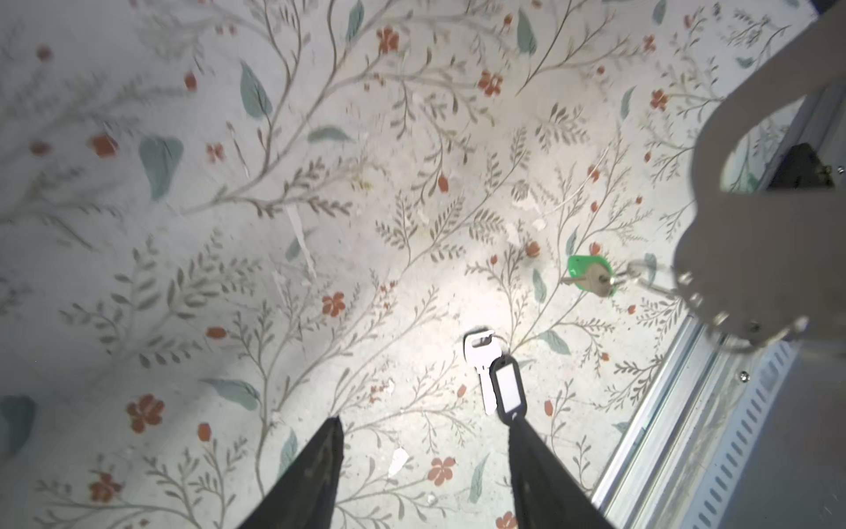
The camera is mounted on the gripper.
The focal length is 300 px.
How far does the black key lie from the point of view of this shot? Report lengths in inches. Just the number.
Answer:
8.0
